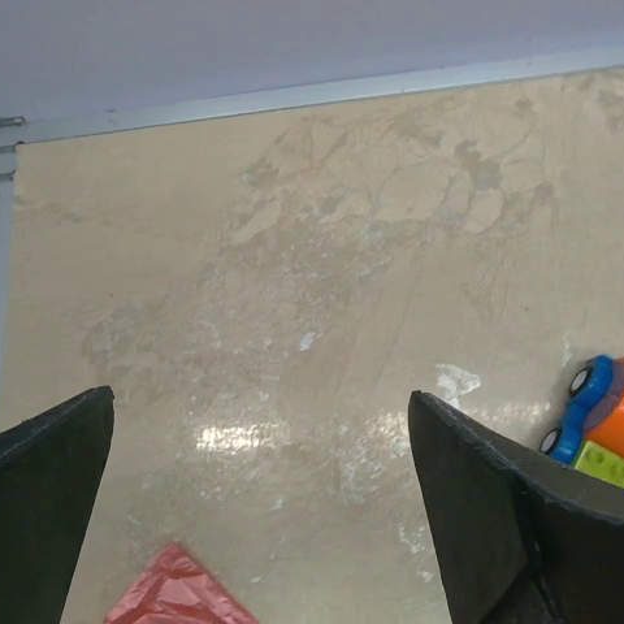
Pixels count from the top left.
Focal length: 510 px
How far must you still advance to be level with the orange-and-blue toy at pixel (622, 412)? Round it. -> ~8 centimeters
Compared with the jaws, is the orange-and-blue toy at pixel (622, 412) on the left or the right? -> right
